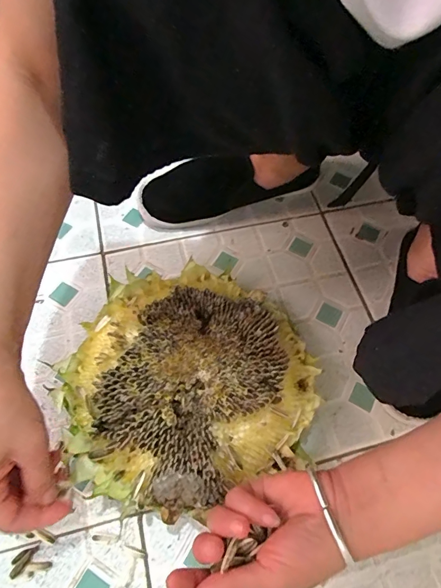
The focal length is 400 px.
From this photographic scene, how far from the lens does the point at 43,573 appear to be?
1.145 feet

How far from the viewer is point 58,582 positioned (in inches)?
13.65

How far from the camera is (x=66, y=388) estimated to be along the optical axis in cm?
38.7

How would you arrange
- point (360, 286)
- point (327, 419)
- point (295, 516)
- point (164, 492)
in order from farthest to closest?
1. point (360, 286)
2. point (327, 419)
3. point (164, 492)
4. point (295, 516)

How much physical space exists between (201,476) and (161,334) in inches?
5.14

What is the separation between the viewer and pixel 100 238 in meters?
0.516

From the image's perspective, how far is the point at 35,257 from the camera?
30.8 cm

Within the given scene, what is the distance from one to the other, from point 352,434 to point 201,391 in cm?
16.7

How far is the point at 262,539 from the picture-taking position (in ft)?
0.934

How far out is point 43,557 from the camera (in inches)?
13.97

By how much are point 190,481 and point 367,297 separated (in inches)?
11.73

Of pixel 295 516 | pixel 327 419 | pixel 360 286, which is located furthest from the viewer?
pixel 360 286

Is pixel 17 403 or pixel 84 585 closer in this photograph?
pixel 17 403

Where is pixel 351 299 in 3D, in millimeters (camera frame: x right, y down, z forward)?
(159, 7, 487)

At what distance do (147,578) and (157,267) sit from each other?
31.9cm

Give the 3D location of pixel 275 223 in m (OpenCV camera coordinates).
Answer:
(0.073, -0.095, 0.537)

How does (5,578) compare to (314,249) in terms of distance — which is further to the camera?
(314,249)

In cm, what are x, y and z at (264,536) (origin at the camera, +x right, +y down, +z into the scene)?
(3.2, 17.4, 28.6)

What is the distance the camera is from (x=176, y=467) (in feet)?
1.104

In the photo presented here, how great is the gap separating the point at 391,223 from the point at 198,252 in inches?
10.41

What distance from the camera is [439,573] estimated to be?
357 millimetres

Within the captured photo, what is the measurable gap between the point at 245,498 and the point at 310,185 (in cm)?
42.0

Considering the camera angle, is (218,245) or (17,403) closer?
(17,403)
